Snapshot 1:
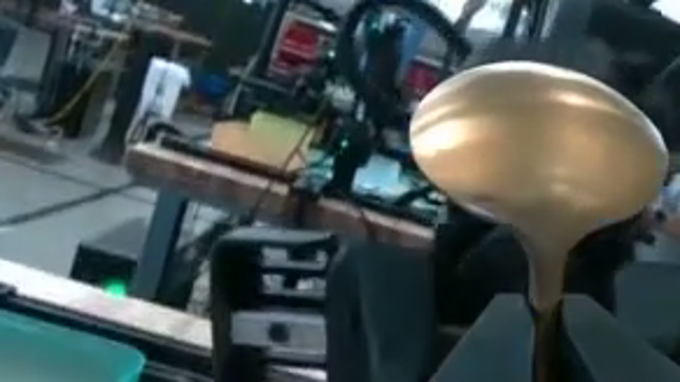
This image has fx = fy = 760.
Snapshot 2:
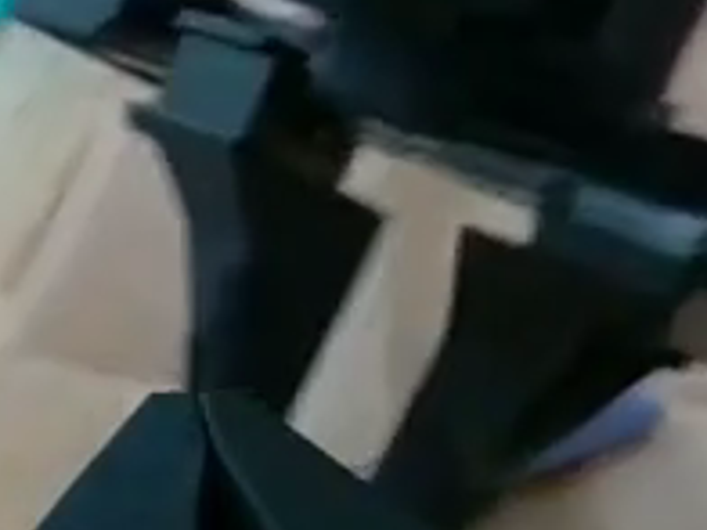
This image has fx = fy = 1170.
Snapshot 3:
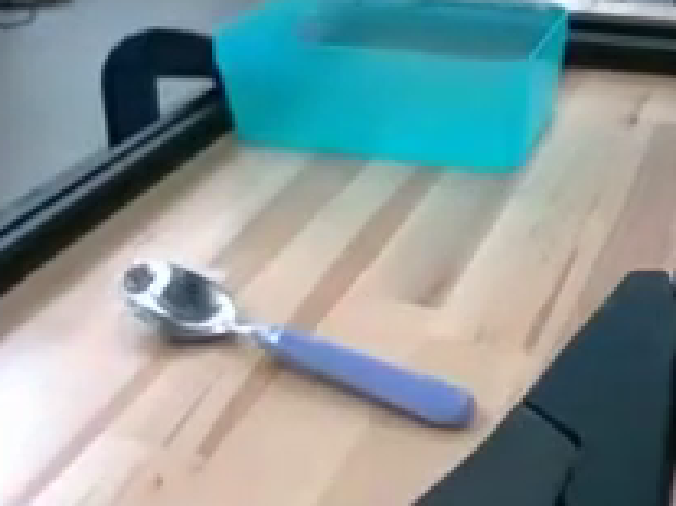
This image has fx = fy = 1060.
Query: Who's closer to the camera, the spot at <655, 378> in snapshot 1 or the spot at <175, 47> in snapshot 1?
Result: spot at <655, 378> in snapshot 1
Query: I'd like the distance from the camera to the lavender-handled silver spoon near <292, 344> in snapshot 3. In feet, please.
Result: 1.4
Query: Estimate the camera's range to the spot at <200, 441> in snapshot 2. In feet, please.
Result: 0.3
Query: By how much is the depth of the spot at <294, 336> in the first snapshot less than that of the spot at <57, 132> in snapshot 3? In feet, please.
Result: 8.9
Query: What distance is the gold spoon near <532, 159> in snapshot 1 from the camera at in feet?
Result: 0.3
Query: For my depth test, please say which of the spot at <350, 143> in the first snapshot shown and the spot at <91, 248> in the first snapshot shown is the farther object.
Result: spot at <91, 248> in the first snapshot shown
